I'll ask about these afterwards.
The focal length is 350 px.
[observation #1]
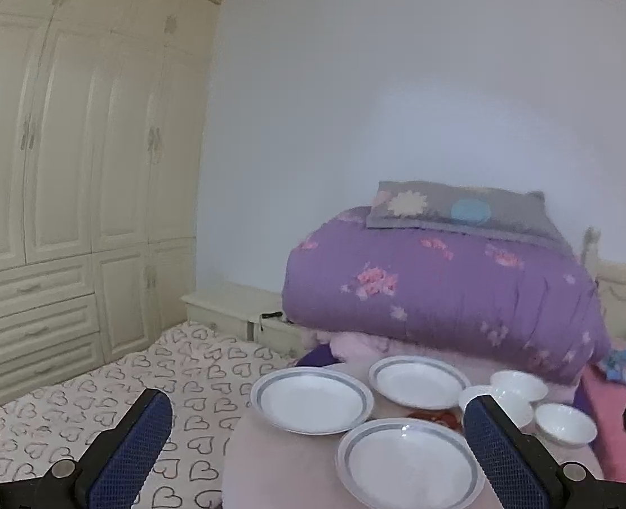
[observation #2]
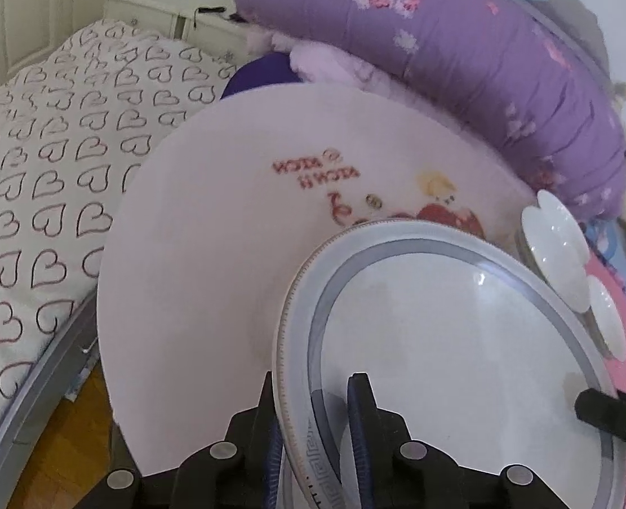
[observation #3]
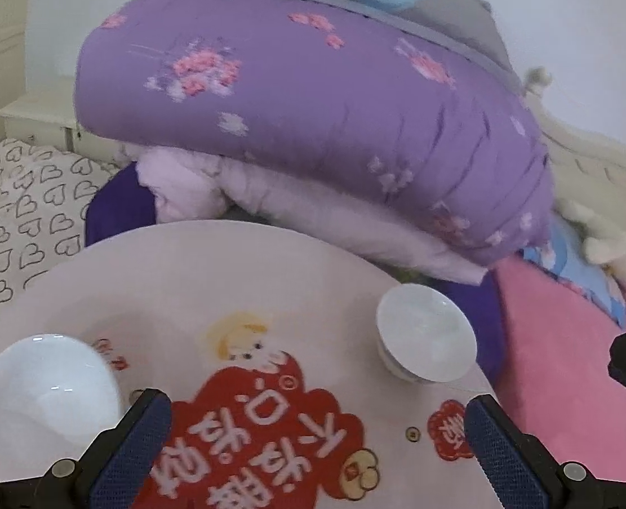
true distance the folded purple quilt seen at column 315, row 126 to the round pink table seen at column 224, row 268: 1ft
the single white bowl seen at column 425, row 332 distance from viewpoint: 1ft
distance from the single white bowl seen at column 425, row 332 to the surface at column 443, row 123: 1ft
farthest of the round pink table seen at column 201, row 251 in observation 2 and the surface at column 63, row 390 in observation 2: the surface at column 63, row 390 in observation 2
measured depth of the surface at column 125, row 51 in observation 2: 3ft
